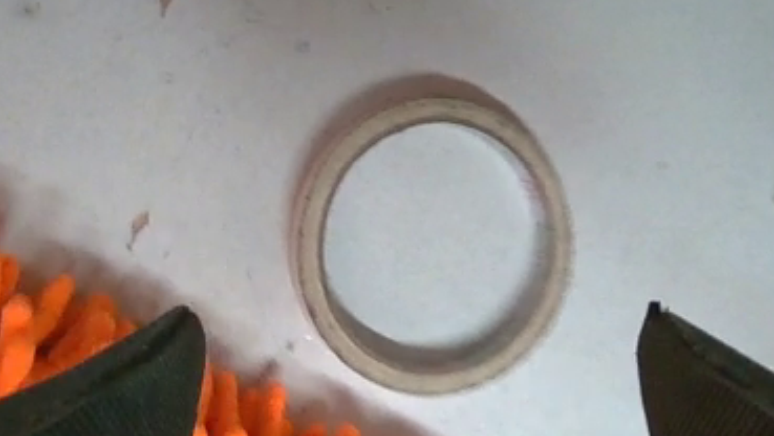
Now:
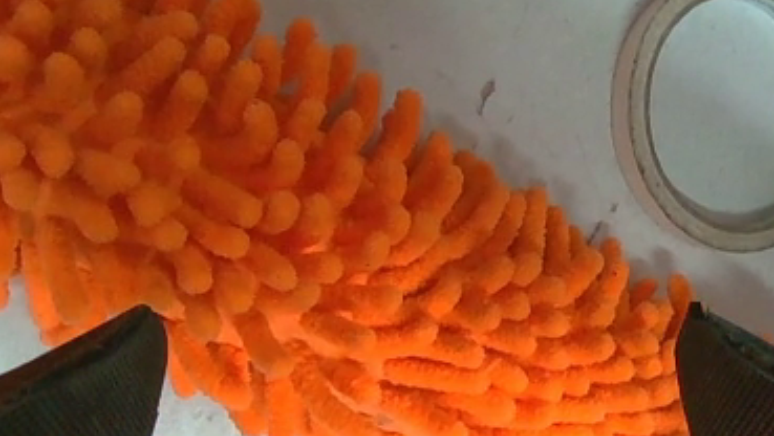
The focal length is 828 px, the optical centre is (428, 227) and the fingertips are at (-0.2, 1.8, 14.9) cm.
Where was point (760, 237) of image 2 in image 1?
[455, 379]
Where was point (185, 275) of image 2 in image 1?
out of view
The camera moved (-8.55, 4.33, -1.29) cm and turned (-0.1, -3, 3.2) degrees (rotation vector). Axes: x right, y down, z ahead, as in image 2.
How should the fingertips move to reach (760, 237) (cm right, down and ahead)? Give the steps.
Same point in image 1: (455, 379)
Lens distortion: small
Without the rotation = (455, 379) rotated by (0.1, 3, -3.2) degrees = (507, 375)
Disparity in x = 507 − 760 = -253 px
Pixels from centre = 507 − 428 = 79 px
Depth = (focal length × move right − pixels from centre × move ahead) ÷ disparity = (828 × (-8.55) − 79 × (-1.29)) ÷ (-253) = (-7079.4 − (-101.91)) ÷ (-253) = -6977.49 ÷ (-253) = 27.6 cm
Right of the camera = (x − centre x) × depth ÷ focal length = (760 − 428) × 27.6 ÷ 828 = 11.1 cm
Down from the camera = (y − centre y) × depth ÷ focal length = (237 − 227) × 27.6 ÷ 828 = 0.3 cm
Offset = (right, down, depth) − fingertips = (11.1, 0.3, 27.6) − (-0.2, 1.8, 14.9) = (11.3, -1.5, 12.7) cm
Between the fingers? no
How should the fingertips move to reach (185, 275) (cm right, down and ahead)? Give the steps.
Same point in image 1: out of view, so can't triangulate
Depth ≈ 17.1 cm
Right of the camera = (x − centre x) × depth ÷ focal length = (185 − 428) × 17.1 ÷ 828 = -5.0 cm
Down from the camera = (y − centre y) × depth ÷ focal length = (275 − 227) × 17.1 ÷ 828 = 1.0 cm
Offset = (right, down, depth) − fingertips = (-5.0, 1.0, 17.1) − (-0.2, 1.8, 14.9) = (-4.8, -0.8, 2.2) cm
Between the fingers? no
